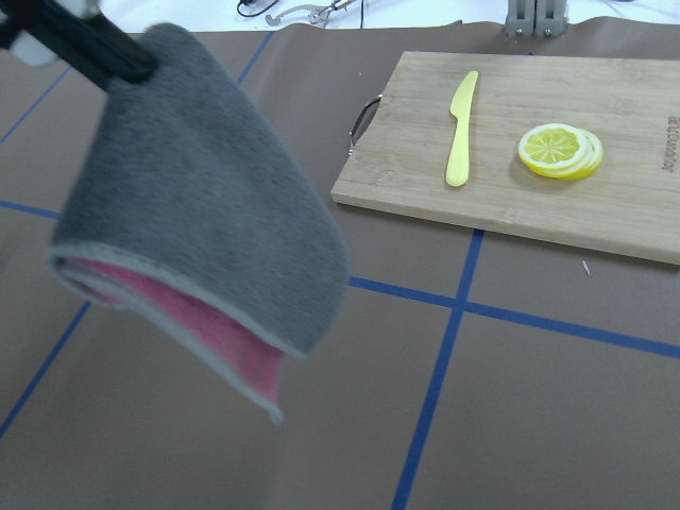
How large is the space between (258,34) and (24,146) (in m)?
0.420

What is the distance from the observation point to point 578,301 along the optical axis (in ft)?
1.337

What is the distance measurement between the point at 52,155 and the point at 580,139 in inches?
28.81

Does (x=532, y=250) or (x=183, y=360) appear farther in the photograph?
(x=183, y=360)

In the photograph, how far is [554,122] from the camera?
500 mm

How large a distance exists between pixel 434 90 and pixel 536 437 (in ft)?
1.285

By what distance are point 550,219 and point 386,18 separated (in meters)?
0.619

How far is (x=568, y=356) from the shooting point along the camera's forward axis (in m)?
0.386

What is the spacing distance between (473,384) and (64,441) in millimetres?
386

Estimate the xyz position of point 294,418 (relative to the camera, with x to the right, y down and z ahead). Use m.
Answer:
(-0.040, 0.141, 0.420)

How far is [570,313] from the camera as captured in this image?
0.404 metres

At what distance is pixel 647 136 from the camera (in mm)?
461

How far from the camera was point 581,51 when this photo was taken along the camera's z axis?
1.842 feet

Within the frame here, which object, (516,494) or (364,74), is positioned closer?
(516,494)

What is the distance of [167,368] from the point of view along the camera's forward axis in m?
0.483

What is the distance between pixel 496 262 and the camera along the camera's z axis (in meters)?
0.448

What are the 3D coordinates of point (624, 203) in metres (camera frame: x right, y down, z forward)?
(0.248, -0.044, 0.429)

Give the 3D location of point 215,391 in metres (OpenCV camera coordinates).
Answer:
(-0.117, 0.128, 0.454)

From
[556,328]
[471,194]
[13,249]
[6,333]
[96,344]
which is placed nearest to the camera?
[556,328]

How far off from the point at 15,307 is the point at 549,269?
0.599m

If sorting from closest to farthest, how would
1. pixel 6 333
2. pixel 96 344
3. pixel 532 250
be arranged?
pixel 532 250
pixel 96 344
pixel 6 333

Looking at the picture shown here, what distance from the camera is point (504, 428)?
1.215 feet
